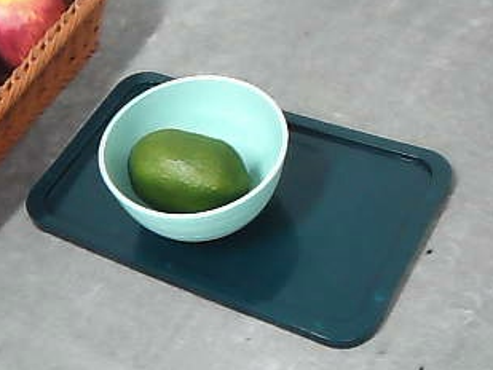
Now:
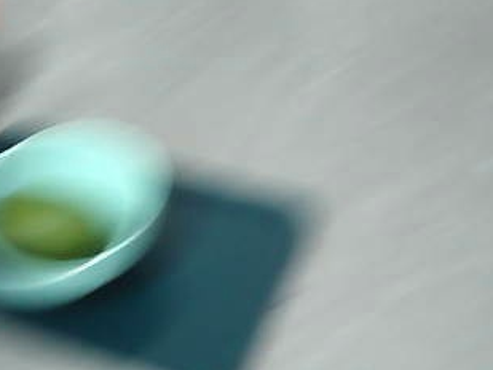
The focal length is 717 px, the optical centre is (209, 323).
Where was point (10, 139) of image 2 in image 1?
[150, 81]
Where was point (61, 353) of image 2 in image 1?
[195, 295]
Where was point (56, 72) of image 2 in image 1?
[190, 14]
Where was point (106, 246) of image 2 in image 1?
[244, 190]
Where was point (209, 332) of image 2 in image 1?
[344, 281]
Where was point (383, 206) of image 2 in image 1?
out of view
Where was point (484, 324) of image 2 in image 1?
out of view
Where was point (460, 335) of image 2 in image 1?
out of view
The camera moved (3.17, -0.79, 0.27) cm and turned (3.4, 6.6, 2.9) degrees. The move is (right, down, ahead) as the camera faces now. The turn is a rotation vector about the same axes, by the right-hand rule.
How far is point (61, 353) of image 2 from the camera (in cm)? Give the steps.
Match in image 1: (195, 295)
Lens distortion: small
Without the rotation = (195, 295) rotated by (-3.4, -6.6, -2.9) degrees = (112, 340)
Parallax in x = 112 − 61 = 51 px
Pixels from centre = 112 − 209 = -97 px
Depth = (focal length × move right − pixels from centre × move ahead) ÷ parallax = (717 × 3.17 − (-97) × 0.27) ÷ 51 = (2272.89 − (-26.19)) ÷ 51 = 2299.08 ÷ 51 = 45.1 cm
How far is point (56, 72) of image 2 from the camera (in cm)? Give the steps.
Match in image 1: (190, 14)
Lens distortion: small
Without the rotation = (190, 14) rotated by (-3.4, -6.6, -2.9) degrees = (94, 64)
Parallax in x = 94 − 56 = 38 px
Pixels from centre = 94 − 209 = -115 px
Depth = (focal length × move right − pixels from centre × move ahead) ÷ parallax = (717 × 3.17 − (-115) × 0.27) ÷ 38 = (2272.89 − (-31.05)) ÷ 38 = 2303.94 ÷ 38 = 60.6 cm
